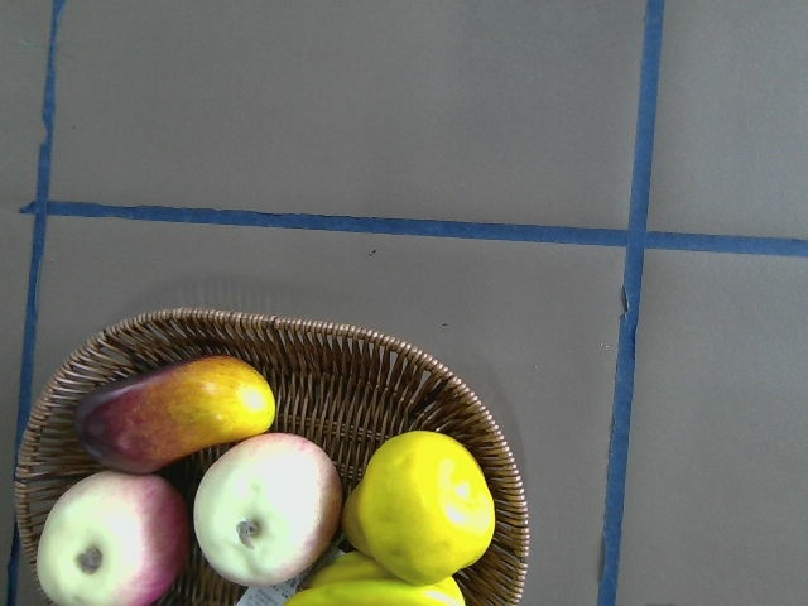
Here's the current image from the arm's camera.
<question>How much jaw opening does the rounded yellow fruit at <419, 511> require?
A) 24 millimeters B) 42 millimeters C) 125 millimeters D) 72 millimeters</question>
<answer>D</answer>
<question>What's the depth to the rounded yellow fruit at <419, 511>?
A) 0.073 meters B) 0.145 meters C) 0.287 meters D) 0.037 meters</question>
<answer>C</answer>
